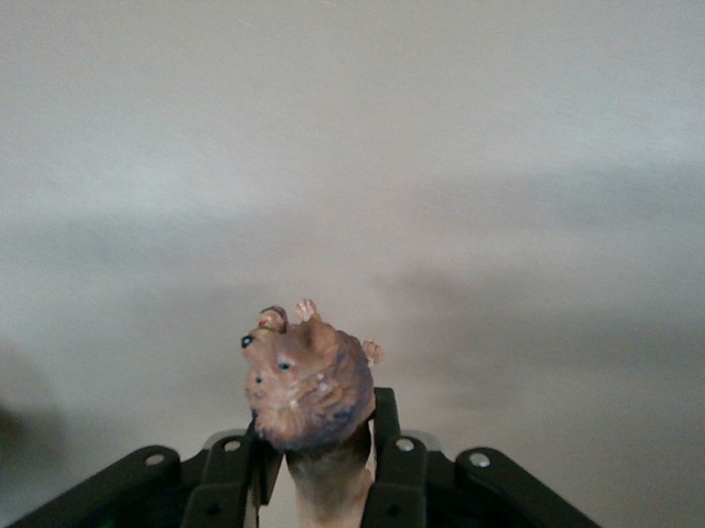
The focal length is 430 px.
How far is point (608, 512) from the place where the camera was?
265mm

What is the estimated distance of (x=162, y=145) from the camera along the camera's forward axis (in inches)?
9.76

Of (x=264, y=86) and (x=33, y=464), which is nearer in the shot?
(x=264, y=86)

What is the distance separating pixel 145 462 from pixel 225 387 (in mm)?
169

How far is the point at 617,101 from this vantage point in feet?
0.73

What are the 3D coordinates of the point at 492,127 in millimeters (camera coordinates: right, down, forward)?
(74, -77, 231)

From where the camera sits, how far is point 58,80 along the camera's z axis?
0.805 ft

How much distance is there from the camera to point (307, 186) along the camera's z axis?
9.66 inches

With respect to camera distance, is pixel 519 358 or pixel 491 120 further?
pixel 519 358

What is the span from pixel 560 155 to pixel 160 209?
0.23 m

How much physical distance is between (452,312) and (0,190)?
285 millimetres

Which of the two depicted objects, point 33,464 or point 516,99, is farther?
point 33,464

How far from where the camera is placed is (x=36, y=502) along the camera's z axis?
0.30 metres

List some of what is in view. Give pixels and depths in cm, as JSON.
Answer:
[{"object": "lion statue", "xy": [310, 385], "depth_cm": 10.3}]

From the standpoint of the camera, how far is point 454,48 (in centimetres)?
22.5

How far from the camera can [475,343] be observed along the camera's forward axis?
0.832ft

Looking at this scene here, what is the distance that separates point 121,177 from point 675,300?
1.081 ft

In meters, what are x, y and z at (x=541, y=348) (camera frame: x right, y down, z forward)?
(0.109, 0.047, 0.251)
